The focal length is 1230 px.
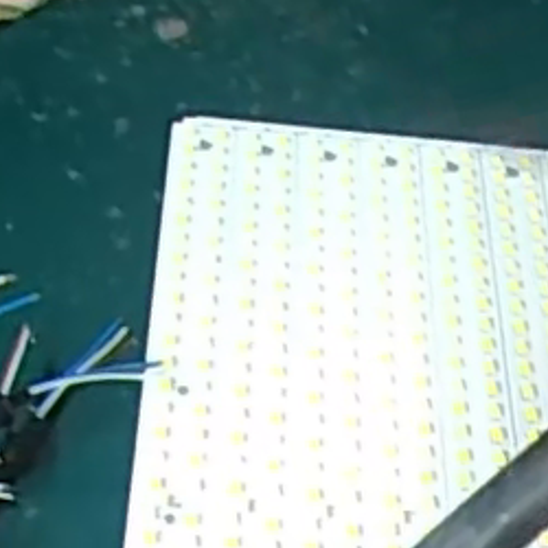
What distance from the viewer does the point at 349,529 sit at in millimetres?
278

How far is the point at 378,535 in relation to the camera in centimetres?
27.8

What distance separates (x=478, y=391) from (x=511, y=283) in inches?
1.49

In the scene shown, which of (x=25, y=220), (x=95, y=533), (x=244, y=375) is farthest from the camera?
(x=25, y=220)

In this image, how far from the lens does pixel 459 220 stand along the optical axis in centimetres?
34.5

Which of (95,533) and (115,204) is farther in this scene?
(115,204)

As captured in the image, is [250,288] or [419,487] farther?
[250,288]

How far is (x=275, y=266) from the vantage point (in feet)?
1.074

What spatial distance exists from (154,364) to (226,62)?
12.5 centimetres

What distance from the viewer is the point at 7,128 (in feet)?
1.175

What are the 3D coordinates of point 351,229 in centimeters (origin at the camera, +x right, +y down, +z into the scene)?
(2.2, -1.2, 33.9)

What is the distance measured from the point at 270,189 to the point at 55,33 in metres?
0.094

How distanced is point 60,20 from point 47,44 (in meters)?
0.013

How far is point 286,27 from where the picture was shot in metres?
0.402

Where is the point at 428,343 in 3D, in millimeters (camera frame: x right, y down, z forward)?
(40, 18, 316)

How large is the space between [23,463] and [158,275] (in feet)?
0.213

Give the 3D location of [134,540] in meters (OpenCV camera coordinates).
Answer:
(-0.031, 0.059, 0.272)

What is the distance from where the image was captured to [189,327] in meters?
0.311

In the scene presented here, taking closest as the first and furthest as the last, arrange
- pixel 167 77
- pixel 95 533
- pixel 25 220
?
1. pixel 95 533
2. pixel 25 220
3. pixel 167 77

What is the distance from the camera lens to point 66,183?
13.70 inches

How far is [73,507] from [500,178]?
6.20 inches

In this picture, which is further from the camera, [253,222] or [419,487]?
[253,222]

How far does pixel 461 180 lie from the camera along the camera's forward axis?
1.162 feet
